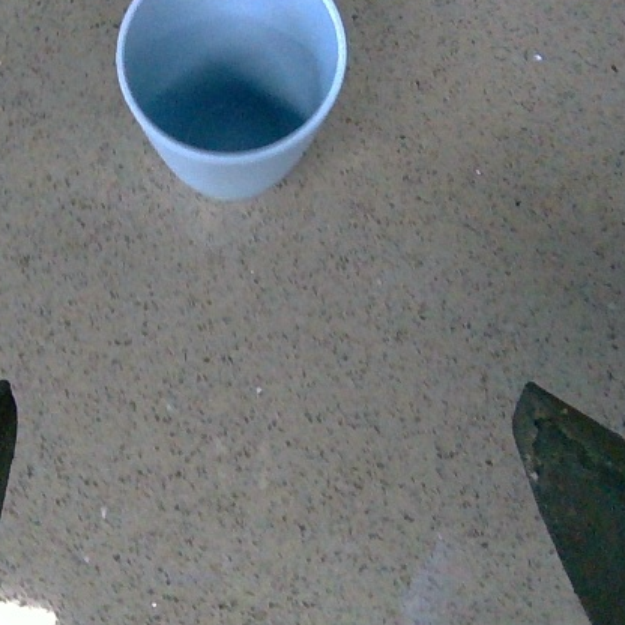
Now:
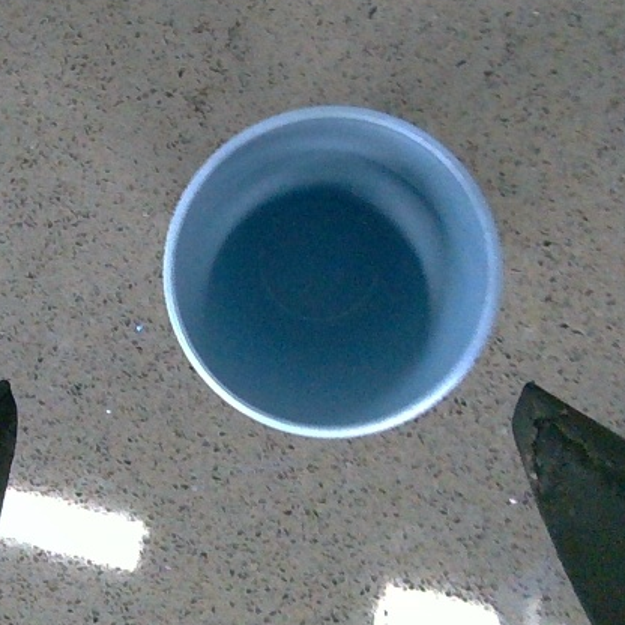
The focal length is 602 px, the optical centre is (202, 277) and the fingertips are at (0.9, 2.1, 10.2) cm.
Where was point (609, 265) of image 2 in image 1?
[447, 152]
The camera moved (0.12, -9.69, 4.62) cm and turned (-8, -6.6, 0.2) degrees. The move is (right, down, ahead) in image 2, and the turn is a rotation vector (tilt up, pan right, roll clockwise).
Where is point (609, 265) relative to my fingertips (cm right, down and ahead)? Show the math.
Match in image 1: (447, 152)
Lens distortion: small
With the camera's turn undone = (447, 152) rotated by (8, 6.6, -0.2) degrees = (544, 50)
Parallax in y = 50 − 265 = -215 px
Pixels from centre = 50 − 277 = -227 px
Depth = (focal length × move down − pixels from centre × move ahead) ÷ parallax = (602 × (-9.69) − (-227) × 4.62) ÷ (-215) = (-5833.38 − (-1048.74)) ÷ (-215) = -4784.64 ÷ (-215) = 22.3 cm
Right of the camera ≈ 15.3 cm
Down from the camera ≈ -0.5 cm
Offset = (right, down, depth) − fingertips = (15.3, -0.5, 22.3) − (0.9, 2.1, 10.2) = (14.4, -2.6, 12.1) cm
Is that point where the fingertips would close? no
